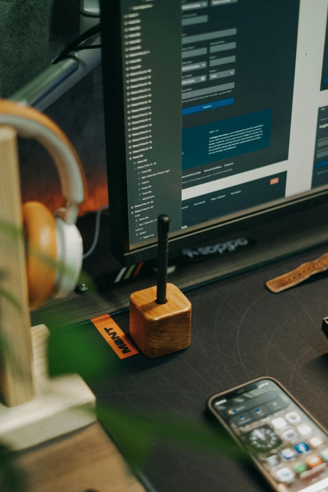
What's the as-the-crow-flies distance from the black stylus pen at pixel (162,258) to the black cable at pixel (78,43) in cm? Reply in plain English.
Measured point to point, the black stylus pen at pixel (162,258) and the black cable at pixel (78,43) are 29.0 centimetres apart.
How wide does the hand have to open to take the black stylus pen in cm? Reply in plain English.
For the black stylus pen, the width is 1.1 centimetres.
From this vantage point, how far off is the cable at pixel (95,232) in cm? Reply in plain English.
From where the picture was taken, the cable at pixel (95,232) is about 117.3 centimetres away.
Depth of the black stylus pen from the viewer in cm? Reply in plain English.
The distance between the camera and the black stylus pen comes out to 92.8 centimetres.
